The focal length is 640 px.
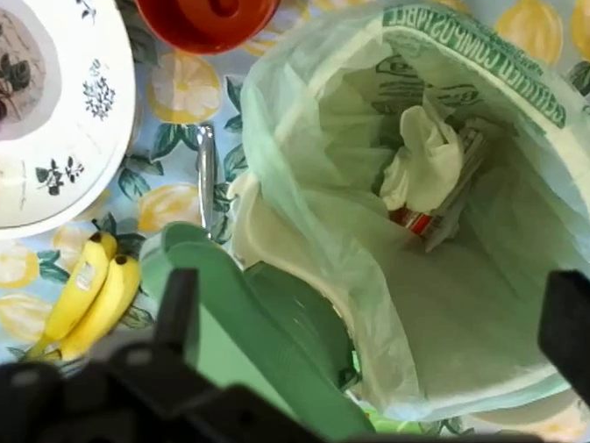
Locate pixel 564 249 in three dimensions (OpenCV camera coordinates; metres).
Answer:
(0.185, 0.019, 0.458)

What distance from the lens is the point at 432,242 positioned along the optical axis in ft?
2.043

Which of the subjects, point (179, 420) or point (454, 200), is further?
point (454, 200)

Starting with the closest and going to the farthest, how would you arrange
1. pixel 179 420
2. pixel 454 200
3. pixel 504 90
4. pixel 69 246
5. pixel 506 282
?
pixel 179 420, pixel 504 90, pixel 506 282, pixel 454 200, pixel 69 246

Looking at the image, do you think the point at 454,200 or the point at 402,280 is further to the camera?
the point at 454,200

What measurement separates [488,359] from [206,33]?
36.2 cm

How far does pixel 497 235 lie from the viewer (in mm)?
551

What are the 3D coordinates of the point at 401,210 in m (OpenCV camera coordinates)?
(0.098, -0.011, 0.607)

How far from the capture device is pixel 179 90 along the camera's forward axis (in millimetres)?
616

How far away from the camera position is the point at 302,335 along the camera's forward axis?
421 mm

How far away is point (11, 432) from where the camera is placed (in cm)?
9.2

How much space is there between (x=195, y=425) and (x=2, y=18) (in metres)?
0.611

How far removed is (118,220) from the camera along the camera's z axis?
26.57 inches

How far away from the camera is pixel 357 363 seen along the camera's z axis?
1.491 ft

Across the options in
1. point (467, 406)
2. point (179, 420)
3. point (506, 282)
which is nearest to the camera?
point (179, 420)

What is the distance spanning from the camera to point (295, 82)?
1.266 feet

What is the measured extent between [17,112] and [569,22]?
0.521 m

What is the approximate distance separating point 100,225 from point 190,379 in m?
0.604

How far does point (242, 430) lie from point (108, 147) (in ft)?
1.795

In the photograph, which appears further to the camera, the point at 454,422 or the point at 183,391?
the point at 454,422

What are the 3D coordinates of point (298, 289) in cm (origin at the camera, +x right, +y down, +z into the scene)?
(0.2, 4.6, 43.0)

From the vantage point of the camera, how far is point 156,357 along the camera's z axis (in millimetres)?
115

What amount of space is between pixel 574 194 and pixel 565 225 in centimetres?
4.2
